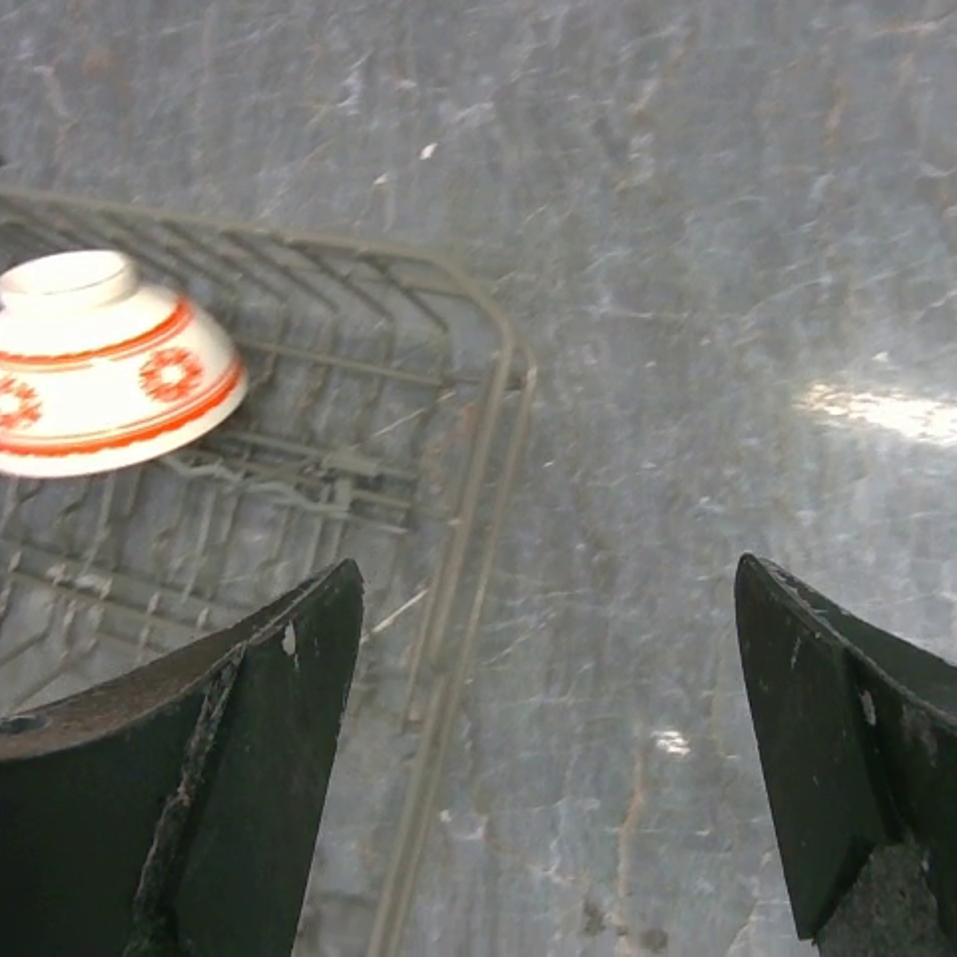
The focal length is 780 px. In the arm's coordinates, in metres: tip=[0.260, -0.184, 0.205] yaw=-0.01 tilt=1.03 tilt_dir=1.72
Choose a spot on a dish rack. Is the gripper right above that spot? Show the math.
Dish rack: pixel (369, 449)
Spot straight below the gripper: (668, 582)
Gap right in the image ≈ -0.139 m
Gap up in the image ≈ 0.064 m
Image right, in the arm's axes = (cos(yaw), sin(yaw)) = (cos(-0.01), sin(-0.01)) = (1.000, -0.010)
Image up, in the arm's axes = (-sin(yaw), cos(yaw)) = (0.010, 1.000)
Move = gap right × image right + gap up × image up = -0.139 × (1.000, -0.010) + 0.064 × (0.010, 1.000) = (-0.138, 0.065) m
Target = tip + move = (0.260, -0.184) + (-0.138, 0.065) = (0.122, -0.119) m
Distance to move = √((-0.138)² + 0.065²) = 0.153 m
Lined up (within 0.02 m)? 0.153 ≥ 0.02, so no
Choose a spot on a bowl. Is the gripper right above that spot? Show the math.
Bowl: pixel (98, 369)
Spot straight below the gripper: (668, 582)
Gap right in the image ≈ -0.201 m
Gap up in the image ≈ 0.081 m
Image right, in the arm's axes = (cos(yaw), sin(yaw)) = (cos(-0.01), sin(-0.01)) = (1.000, -0.010)
Image up, in the arm's axes = (-sin(yaw), cos(yaw)) = (0.010, 1.000)
Move = gap right × image right + gap up × image up = -0.201 × (1.000, -0.010) + 0.081 × (0.010, 1.000) = (-0.200, 0.083) m
Target = tip + move = (0.260, -0.184) + (-0.200, 0.083) = (0.060, -0.101) m
Distance to move = √((-0.200)² + 0.083²) = 0.217 m
Lined up (within 0.02 m)? 0.217 ≥ 0.02, so no
